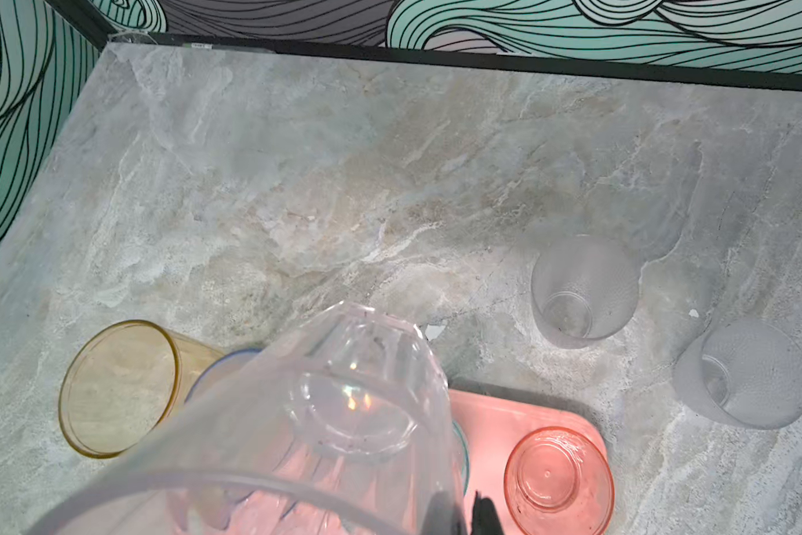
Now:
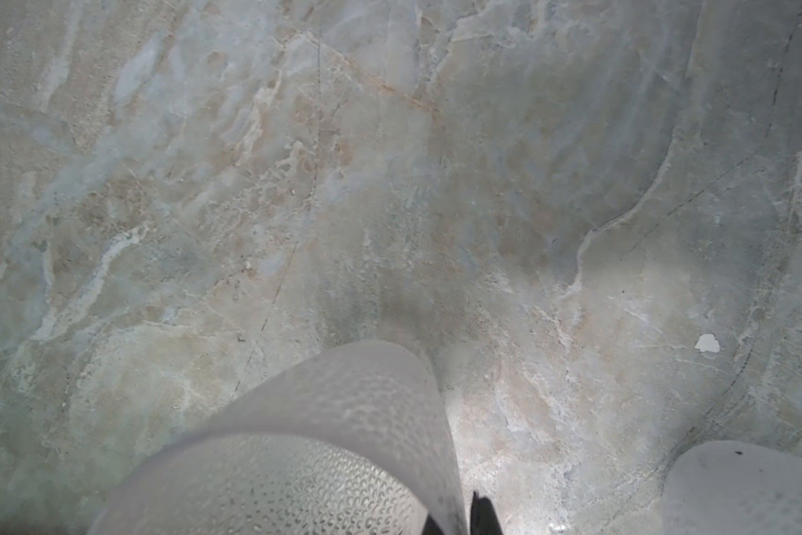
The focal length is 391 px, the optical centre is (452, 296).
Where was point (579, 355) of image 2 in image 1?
[639, 310]
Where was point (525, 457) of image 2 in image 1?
[610, 351]
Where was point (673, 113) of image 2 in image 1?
[681, 225]
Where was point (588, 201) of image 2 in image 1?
[646, 250]
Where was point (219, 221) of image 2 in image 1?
[478, 227]
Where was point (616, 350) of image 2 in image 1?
[655, 311]
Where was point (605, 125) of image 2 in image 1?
[655, 224]
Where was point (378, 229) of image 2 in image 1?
[554, 244]
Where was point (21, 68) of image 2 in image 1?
[397, 150]
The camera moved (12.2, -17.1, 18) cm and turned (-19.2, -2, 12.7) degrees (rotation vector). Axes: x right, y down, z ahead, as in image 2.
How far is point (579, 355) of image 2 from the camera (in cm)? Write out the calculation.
Match in image 1: (639, 310)
Lens distortion: small
Corrected for the turn = (639, 310) rotated by (19.2, 2, -12.7) degrees = (652, 127)
Parallax in y = 127 - 355 = -228 px
Pixels from centre = 127 - 296 = -169 px
Depth = (focal length · move down - pixels from centre · move ahead) / parallax = (391 · (-17.1) - (-169) · 18) / (-228) = (-6686.1 - (-3042)) / (-228) = -3644.1 / (-228) = 16.0 cm
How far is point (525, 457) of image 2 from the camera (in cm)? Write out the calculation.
Match in image 1: (610, 351)
Lens distortion: small, but non-square pixels can throw off triangulation
Depth ≈ 16.9 cm
